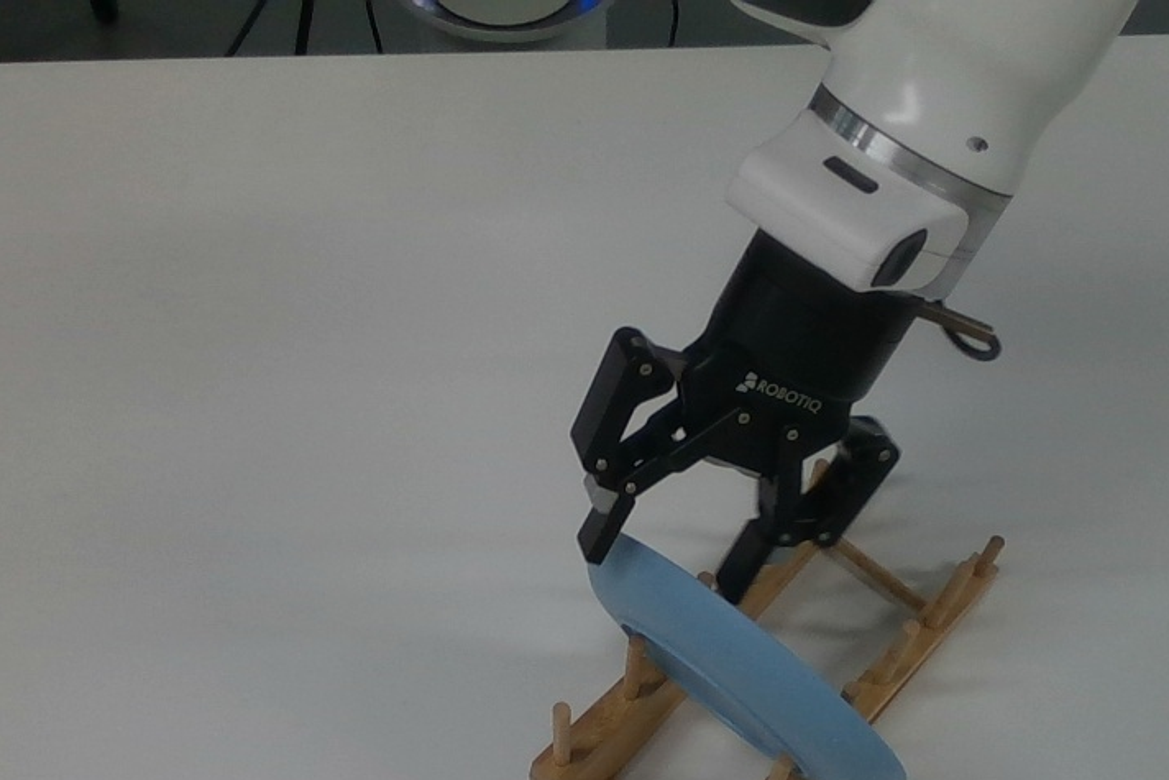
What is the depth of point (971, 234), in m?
0.56
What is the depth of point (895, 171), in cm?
53.4
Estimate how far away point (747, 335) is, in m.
0.59
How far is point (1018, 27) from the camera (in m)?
0.51
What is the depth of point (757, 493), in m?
0.67
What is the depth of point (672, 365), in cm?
60.3
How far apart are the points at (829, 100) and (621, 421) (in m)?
0.15
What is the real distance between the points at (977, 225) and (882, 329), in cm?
5.3
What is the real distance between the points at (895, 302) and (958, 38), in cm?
10.3
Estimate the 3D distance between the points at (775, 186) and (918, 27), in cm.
8.1
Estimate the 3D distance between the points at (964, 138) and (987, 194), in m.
0.03
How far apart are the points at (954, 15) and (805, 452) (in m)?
0.19
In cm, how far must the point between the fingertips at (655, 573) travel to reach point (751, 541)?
4.6
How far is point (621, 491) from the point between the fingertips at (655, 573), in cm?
6.1
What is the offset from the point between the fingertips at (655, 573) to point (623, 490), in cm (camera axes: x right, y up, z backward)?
-1.5, 3.5, 4.8
